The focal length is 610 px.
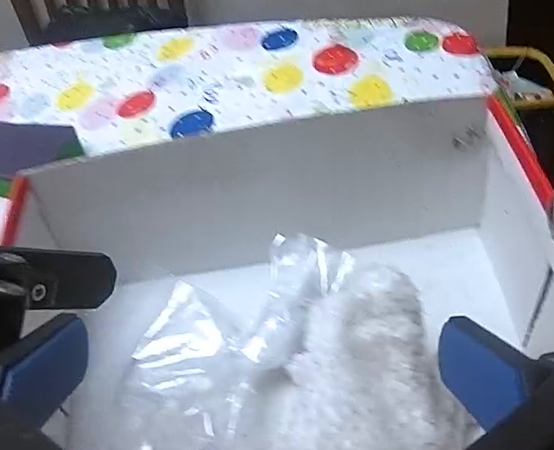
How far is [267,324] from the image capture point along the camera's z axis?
32.0cm

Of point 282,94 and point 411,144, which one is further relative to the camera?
point 282,94

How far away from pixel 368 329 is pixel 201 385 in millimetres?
114

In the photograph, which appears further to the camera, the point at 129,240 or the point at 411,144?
the point at 129,240

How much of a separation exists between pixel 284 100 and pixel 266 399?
0.28 metres

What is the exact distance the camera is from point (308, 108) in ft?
1.62

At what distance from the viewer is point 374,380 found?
242 millimetres

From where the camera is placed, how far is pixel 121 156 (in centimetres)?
31.8

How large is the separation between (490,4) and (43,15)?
1024mm

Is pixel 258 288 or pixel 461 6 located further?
pixel 461 6

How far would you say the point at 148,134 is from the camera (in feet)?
1.64

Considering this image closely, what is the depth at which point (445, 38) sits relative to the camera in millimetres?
543

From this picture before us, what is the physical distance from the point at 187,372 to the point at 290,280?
0.08 metres

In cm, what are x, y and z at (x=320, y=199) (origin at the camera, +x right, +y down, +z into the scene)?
(2.5, -1.5, 35.0)

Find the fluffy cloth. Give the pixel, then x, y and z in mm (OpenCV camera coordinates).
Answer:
(361, 393), at (36, 72, 252)

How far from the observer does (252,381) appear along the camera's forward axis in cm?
31.5

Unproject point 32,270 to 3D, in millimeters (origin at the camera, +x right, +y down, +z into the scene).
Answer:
(-65, 13, 153)

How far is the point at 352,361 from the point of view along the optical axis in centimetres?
26.0
